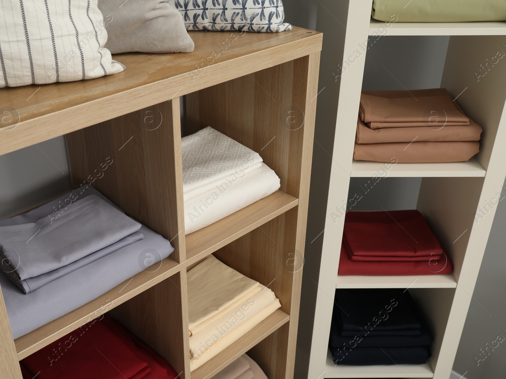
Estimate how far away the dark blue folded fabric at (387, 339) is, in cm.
160.3
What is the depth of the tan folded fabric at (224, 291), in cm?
136.2
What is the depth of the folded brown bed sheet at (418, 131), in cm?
127.2
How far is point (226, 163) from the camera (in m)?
1.183
